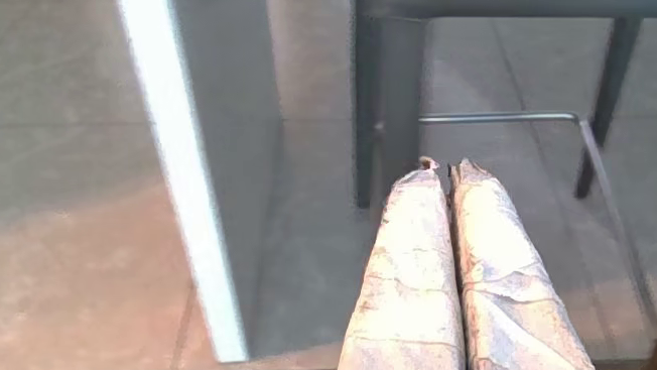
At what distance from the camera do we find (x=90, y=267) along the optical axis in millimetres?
1017

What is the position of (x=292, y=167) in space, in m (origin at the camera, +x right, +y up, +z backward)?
(-0.061, 0.030, -1.198)

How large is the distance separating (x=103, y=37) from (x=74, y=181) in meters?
0.557

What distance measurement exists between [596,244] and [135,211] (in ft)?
2.494

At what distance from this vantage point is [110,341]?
0.907 meters

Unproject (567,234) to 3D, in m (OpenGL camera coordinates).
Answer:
(0.393, -0.080, -1.026)

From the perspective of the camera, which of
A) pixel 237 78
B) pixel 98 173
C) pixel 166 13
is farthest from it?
pixel 98 173

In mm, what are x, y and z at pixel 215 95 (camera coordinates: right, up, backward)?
(-118, 95, -716)

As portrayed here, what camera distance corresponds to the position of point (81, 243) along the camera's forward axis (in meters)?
1.058

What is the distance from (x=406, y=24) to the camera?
491 millimetres

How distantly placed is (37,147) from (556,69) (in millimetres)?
1080

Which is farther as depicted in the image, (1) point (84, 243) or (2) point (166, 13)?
(1) point (84, 243)

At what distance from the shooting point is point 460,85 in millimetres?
1396

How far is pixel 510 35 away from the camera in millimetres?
1546

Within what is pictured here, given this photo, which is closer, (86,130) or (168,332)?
(168,332)

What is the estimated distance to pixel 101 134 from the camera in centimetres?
130.0

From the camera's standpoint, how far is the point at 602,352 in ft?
2.799

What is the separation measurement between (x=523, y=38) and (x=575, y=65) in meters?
0.153

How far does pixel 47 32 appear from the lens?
1638 millimetres

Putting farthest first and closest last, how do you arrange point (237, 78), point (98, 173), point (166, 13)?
point (98, 173), point (237, 78), point (166, 13)

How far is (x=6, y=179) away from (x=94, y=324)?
408 mm

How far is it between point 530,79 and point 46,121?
39.44 inches

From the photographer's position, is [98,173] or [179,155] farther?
[98,173]
